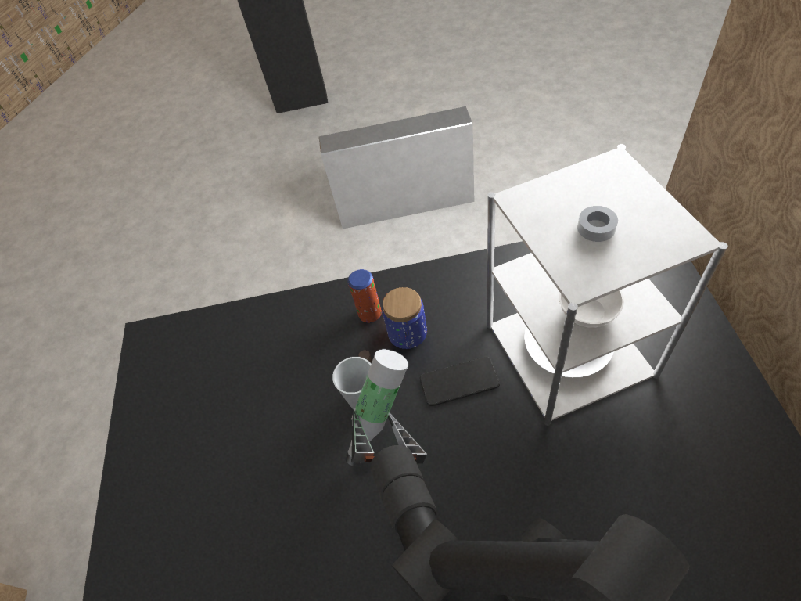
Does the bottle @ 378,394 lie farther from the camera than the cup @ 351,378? no
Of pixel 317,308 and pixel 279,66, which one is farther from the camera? pixel 279,66
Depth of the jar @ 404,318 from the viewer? 1127 mm.
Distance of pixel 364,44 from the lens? It's about 3581 mm away.
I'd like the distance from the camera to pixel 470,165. 2472 mm or so.
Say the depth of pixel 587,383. 1117 mm or so.
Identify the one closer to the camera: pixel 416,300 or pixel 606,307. The nearer one is pixel 606,307.
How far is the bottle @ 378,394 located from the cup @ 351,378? I get 188 mm.
